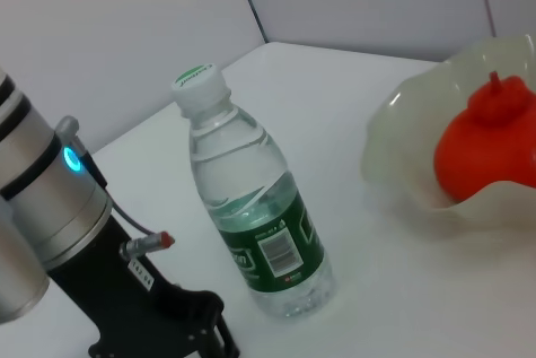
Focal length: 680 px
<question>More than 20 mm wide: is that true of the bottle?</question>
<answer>yes</answer>
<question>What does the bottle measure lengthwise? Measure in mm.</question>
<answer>Estimated 180 mm.</answer>
